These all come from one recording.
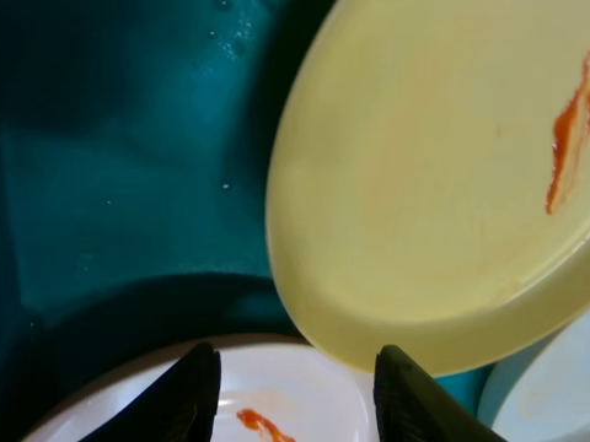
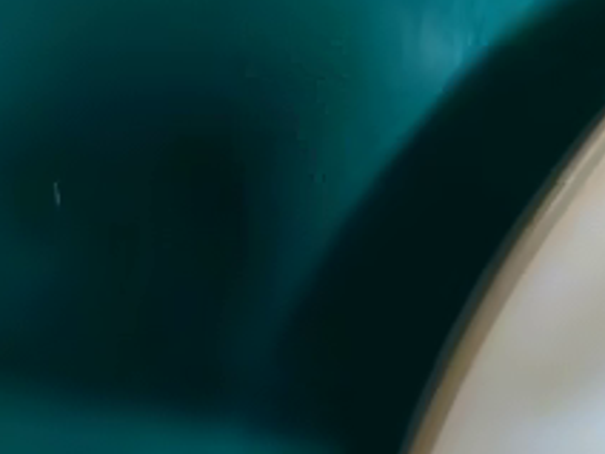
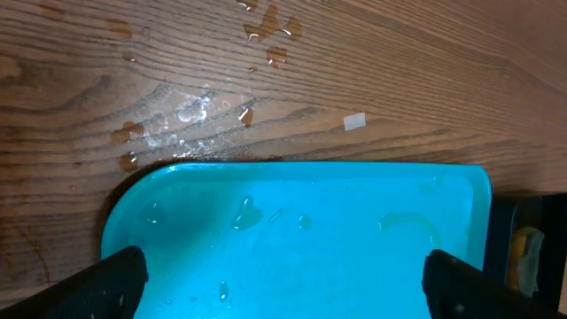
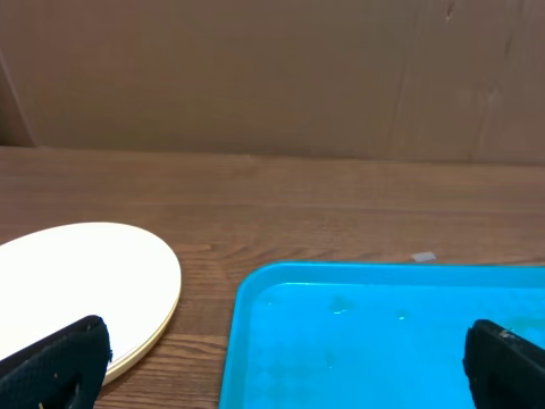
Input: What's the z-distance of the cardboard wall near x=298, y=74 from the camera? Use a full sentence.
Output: In this image, the depth of the cardboard wall near x=298, y=74 is roughly 54.8 cm.
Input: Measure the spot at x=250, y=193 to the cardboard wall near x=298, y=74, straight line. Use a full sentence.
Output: The distance from the spot at x=250, y=193 to the cardboard wall near x=298, y=74 is 19.8 cm.
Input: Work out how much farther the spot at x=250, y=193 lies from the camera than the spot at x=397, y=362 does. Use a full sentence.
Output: The extra depth of the spot at x=250, y=193 over the spot at x=397, y=362 is 22.8 cm.
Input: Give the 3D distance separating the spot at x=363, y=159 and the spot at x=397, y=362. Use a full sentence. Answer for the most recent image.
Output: The spot at x=363, y=159 and the spot at x=397, y=362 are 38.9 cm apart.
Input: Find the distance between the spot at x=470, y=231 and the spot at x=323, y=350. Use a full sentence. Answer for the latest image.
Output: The direct distance between the spot at x=470, y=231 and the spot at x=323, y=350 works out to 26.1 cm.
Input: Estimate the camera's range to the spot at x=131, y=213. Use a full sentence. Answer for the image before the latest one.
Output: Relative to the camera, the spot at x=131, y=213 sits at a depth of 17.0 cm.
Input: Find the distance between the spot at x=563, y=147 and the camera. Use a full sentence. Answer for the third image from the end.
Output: The estimated depth of the spot at x=563, y=147 from the camera is 11.1 cm.
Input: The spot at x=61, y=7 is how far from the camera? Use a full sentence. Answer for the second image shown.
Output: The spot at x=61, y=7 has a depth from the camera of 10.8 cm.
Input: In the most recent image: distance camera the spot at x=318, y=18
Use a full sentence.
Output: Along the camera's viewing axis, the spot at x=318, y=18 is 50.3 cm out.
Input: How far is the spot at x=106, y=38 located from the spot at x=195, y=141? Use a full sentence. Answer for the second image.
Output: The vector from the spot at x=106, y=38 to the spot at x=195, y=141 has a length of 1.5 cm.
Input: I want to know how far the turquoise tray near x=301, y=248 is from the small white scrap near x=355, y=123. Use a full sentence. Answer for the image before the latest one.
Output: The Euclidean distance from the turquoise tray near x=301, y=248 to the small white scrap near x=355, y=123 measures 11.9 cm.
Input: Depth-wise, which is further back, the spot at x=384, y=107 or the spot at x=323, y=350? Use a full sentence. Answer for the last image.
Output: Ranking the spot at x=384, y=107 and the spot at x=323, y=350 by depth, the farther comes out as the spot at x=384, y=107.
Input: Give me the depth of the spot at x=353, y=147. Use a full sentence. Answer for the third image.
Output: The distance from the camera to the spot at x=353, y=147 comes out to 26.0 cm.
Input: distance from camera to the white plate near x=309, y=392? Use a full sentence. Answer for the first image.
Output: By my estimate, the white plate near x=309, y=392 is 17.2 cm from the camera.
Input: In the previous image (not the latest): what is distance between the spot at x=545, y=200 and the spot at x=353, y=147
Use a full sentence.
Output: Measured point to point, the spot at x=545, y=200 and the spot at x=353, y=147 are 39.2 cm apart.
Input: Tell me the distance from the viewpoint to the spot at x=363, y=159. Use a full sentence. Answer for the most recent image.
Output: From where the picture was taken, the spot at x=363, y=159 is about 60.4 cm away.
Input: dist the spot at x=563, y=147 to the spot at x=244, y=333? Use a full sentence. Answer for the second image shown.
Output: As the crow flies, the spot at x=563, y=147 to the spot at x=244, y=333 is 4.5 cm.
